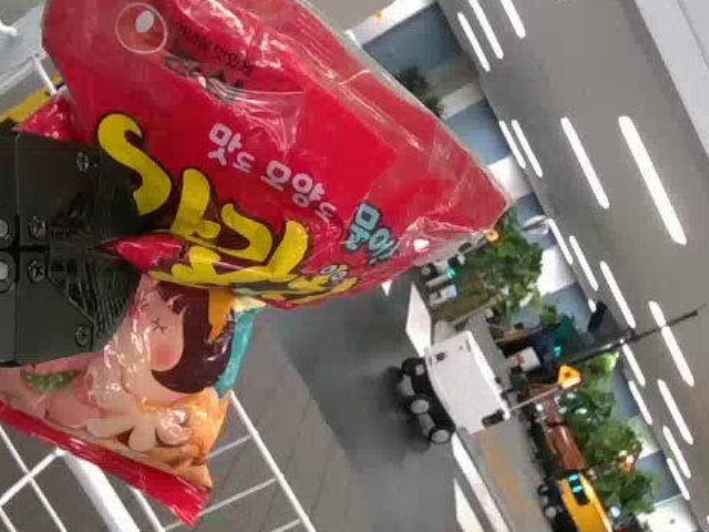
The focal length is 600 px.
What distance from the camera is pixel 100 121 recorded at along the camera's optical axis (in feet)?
0.565

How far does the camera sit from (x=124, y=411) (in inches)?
8.37

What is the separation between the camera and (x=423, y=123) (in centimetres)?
19.9

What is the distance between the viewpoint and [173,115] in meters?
0.168

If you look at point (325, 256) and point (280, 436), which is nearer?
point (325, 256)

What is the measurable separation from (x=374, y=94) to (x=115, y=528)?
0.900ft

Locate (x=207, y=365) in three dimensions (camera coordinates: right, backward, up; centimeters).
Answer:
(-5.5, -22.4, -3.7)

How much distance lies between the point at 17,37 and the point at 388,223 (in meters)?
0.206

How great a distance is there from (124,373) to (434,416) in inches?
186.81

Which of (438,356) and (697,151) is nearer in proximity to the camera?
(697,151)

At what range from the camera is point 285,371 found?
107.9 centimetres

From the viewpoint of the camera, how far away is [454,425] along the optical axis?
476.6 cm

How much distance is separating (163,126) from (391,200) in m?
0.072

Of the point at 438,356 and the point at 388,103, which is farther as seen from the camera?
the point at 438,356

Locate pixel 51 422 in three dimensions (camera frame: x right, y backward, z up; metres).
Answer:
(-0.106, -0.209, -0.055)

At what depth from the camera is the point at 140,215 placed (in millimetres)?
186

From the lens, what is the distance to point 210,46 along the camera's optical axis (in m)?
0.158

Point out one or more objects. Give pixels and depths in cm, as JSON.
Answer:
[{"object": "snack bag", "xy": [270, 147], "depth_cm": 17.2}]
